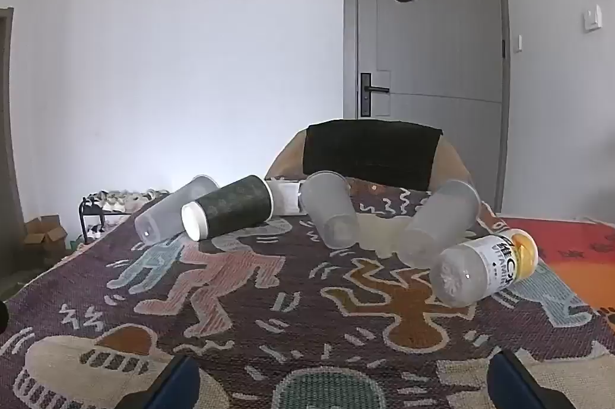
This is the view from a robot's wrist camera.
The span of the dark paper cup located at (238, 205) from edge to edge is 7.1 cm.
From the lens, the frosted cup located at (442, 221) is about 46.4 cm away.
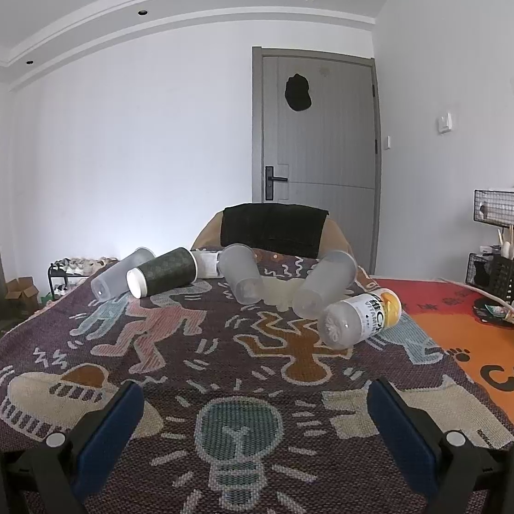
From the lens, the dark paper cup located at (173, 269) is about 56.4 cm away.
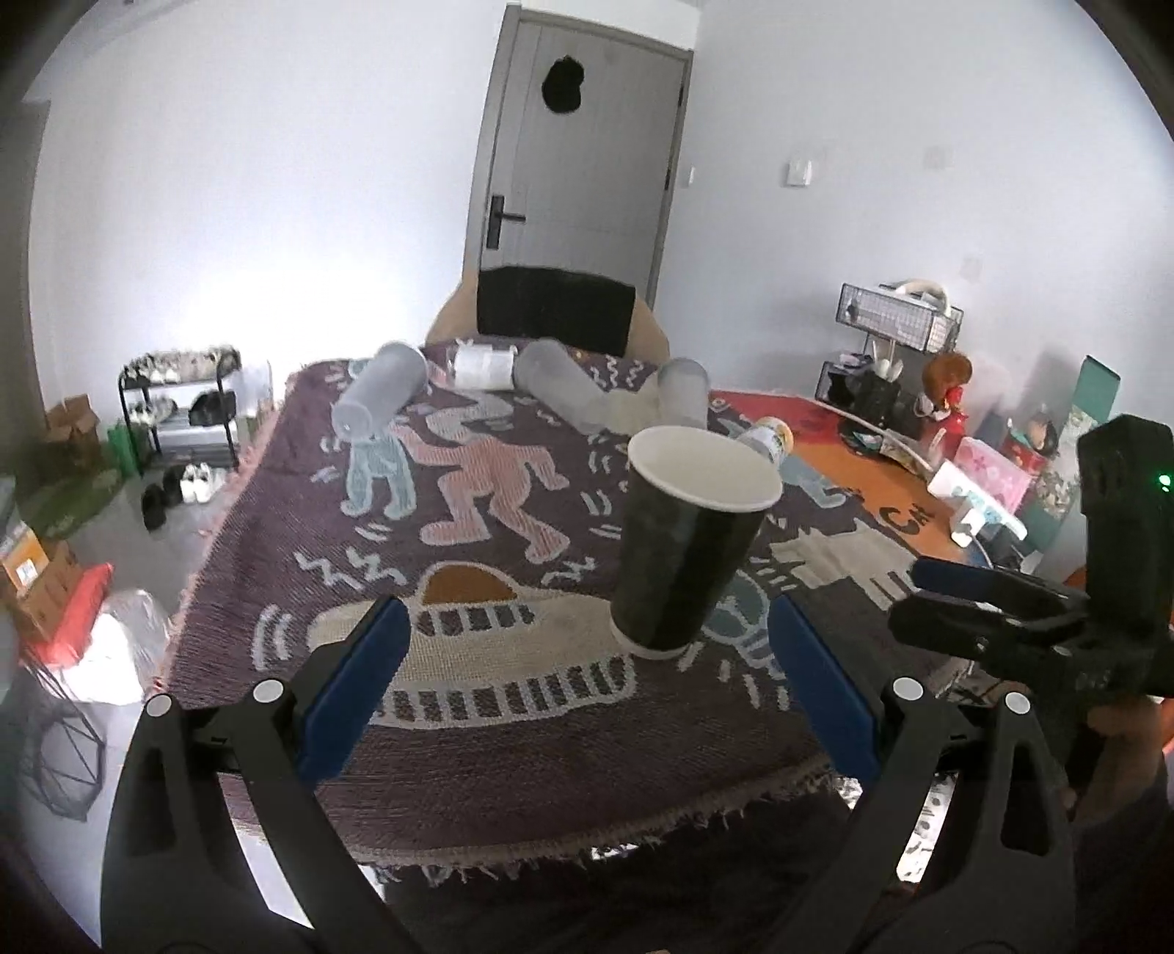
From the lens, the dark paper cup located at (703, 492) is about 21.7 cm away.
